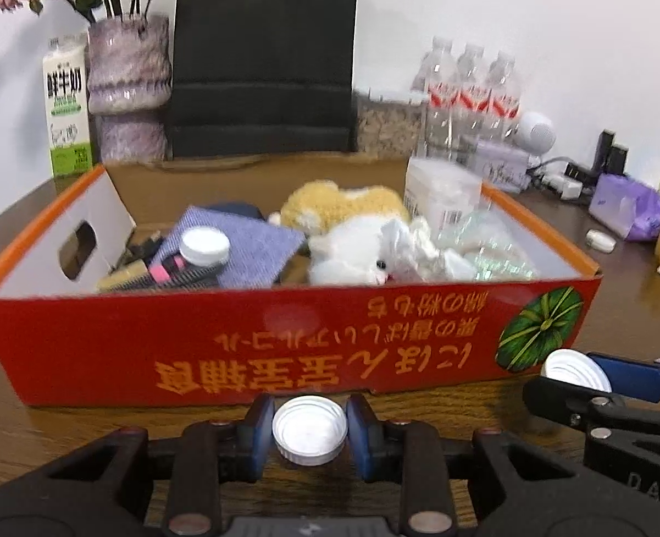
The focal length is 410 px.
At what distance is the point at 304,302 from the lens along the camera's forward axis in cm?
16.5

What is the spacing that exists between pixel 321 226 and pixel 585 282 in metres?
0.193

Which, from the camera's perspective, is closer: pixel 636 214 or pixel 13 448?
pixel 13 448

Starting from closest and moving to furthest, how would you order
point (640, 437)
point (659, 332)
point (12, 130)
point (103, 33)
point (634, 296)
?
point (640, 437)
point (659, 332)
point (634, 296)
point (103, 33)
point (12, 130)

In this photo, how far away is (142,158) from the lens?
572mm

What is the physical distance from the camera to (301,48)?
52.0cm

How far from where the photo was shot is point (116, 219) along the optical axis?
323mm

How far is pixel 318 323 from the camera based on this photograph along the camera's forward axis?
0.173m

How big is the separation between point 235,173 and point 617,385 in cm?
34.1

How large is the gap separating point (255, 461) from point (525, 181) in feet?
2.129

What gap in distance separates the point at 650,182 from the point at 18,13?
1.425 m

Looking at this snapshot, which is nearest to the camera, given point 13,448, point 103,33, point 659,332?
point 13,448

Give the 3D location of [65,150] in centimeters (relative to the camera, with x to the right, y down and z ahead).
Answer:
(-42.7, -20.3, 55.1)

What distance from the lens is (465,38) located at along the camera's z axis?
623mm

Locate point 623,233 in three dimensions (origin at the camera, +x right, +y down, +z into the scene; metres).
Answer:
(0.435, -0.061, 0.493)

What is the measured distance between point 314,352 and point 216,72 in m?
0.493

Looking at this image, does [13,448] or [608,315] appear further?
[608,315]

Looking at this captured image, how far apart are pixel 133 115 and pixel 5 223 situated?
9.80 inches

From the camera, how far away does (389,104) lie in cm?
57.2

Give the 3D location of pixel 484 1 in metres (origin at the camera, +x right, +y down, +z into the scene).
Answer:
(0.281, -0.485, 0.589)

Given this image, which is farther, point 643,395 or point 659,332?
point 659,332

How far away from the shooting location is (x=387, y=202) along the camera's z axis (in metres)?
0.306

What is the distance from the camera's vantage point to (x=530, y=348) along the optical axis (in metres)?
0.214
